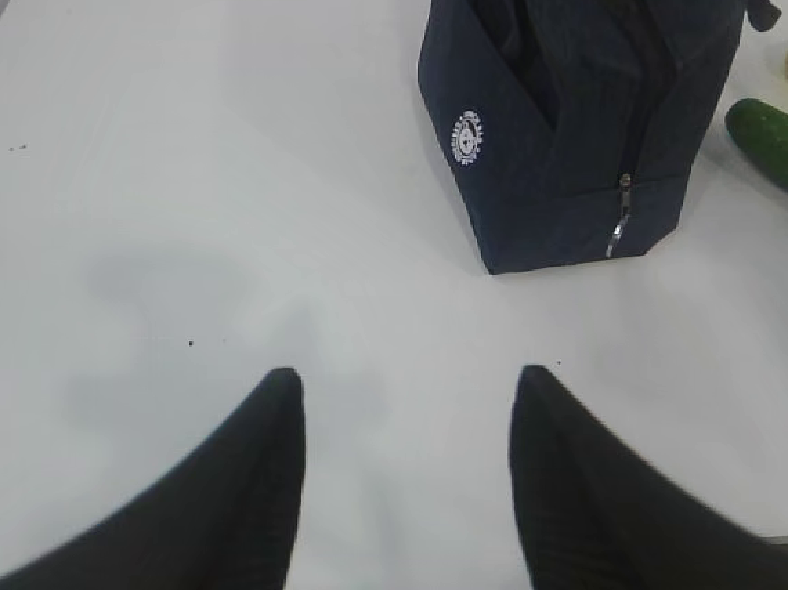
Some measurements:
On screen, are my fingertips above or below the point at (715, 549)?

above

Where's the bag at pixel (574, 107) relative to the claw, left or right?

right

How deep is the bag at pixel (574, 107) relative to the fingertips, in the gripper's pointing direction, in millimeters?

222

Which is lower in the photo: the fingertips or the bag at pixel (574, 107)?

the fingertips

